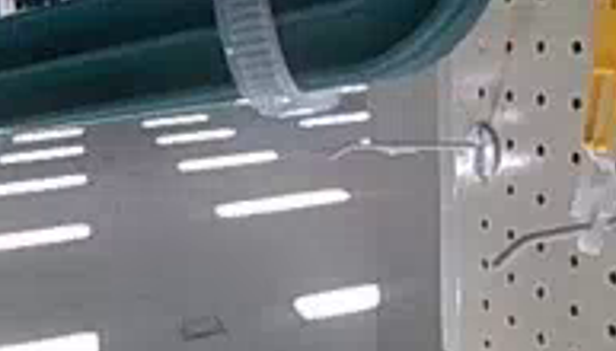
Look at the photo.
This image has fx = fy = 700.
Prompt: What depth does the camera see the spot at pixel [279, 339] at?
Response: 317.1 centimetres

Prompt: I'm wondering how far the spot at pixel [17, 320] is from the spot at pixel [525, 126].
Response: 332.0 centimetres

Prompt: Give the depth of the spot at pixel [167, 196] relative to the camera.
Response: 423.1 centimetres

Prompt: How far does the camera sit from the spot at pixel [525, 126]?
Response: 42.0 centimetres

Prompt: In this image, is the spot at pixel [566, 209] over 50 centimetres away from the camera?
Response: no

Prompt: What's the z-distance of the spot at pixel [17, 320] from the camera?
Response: 325.7 centimetres

